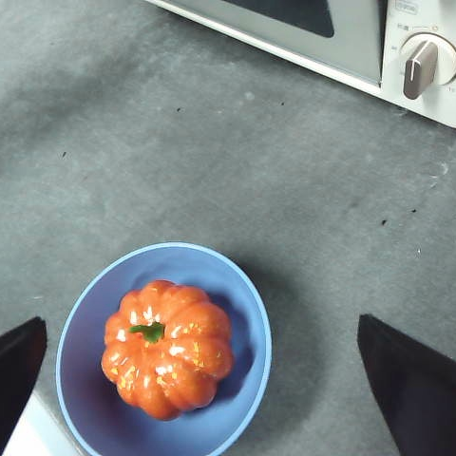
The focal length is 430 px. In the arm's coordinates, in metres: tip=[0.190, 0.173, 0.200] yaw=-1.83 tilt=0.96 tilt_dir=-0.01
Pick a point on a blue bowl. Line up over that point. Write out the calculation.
Blue bowl: at (242, 309)
Going straight down, the gripper lands at: (293, 417)
Offset right in the image ≈ -0.023 m
Offset up in the image ≈ 0.065 m
Image right, in the arm's axes = (cos(yaw), sin(yaw)) = (cos(-1.83), sin(-1.83)) = (-0.256, -0.967)
Image up, in the arm's axes = (-sin(yaw), cos(yaw)) = (0.967, -0.256)
Move = offset right · image right + offset up · image up = -0.023 · (-0.256, -0.967) + 0.065 · (0.967, -0.256) = (0.069, 0.006) m
New position = tip + move = (0.190, 0.173) + (0.069, 0.006) = (0.259, 0.179) m
Length of the move = √(0.069² + 0.006²) = 0.069 m
Lined up before moving (within 0.02 m)? 0.069 ≥ 0.02, so no
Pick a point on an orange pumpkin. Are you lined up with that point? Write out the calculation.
Orange pumpkin: at (164, 347)
Going straight down, the gripper lands at: (293, 417)
Offset right in the image ≈ -0.062 m
Offset up in the image ≈ 0.032 m
Image right, in the arm's axes = (cos(yaw), sin(yaw)) = (cos(-1.83), sin(-1.83)) = (-0.256, -0.967)
Image up, in the arm's axes = (-sin(yaw), cos(yaw)) = (0.967, -0.256)
Move = offset right · image right + offset up · image up = -0.062 · (-0.256, -0.967) + 0.032 · (0.967, -0.256) = (0.047, 0.052) m
New position = tip + move = (0.190, 0.173) + (0.047, 0.052) = (0.237, 0.225) m
Length of the move = √(0.047² + 0.052²) = 0.070 m
Lined up (within 0.02 m)? 0.070 ≥ 0.02, so no
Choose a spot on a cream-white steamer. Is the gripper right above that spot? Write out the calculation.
Cream-white steamer: at (446, 101)
Going straight down, the gripper lands at: (293, 417)
Offset right in the image ≈ 0.123 m
Offset up in the image ≈ 0.174 m
Image right, in the arm's axes = (cos(yaw), sin(yaw)) = (cos(-1.83), sin(-1.83)) = (-0.256, -0.967)
Image up, in the arm's axes = (-sin(yaw), cos(yaw)) = (0.967, -0.256)
Move = offset right · image right + offset up · image up = 0.123 · (-0.256, -0.967) + 0.174 · (0.967, -0.256) = (0.137, -0.163) m
New position = tip + move = (0.190, 0.173) + (0.137, -0.163) = (0.327, 0.010) m
Length of the move = √(0.137² + (-0.163)²) = 0.213 m
Lined up (within 0.02 m)? 0.213 ≥ 0.02, so no
